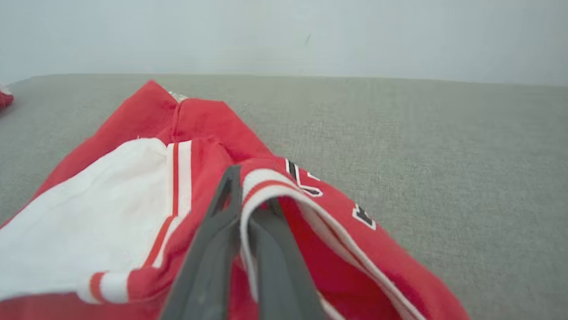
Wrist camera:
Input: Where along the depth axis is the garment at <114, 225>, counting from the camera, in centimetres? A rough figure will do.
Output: 17
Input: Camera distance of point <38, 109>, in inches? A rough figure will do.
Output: 14
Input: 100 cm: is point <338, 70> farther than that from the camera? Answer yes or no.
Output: No.
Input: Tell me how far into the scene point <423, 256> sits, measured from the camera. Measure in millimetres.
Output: 165
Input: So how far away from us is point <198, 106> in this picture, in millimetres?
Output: 254
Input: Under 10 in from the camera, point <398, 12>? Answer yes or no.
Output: No.
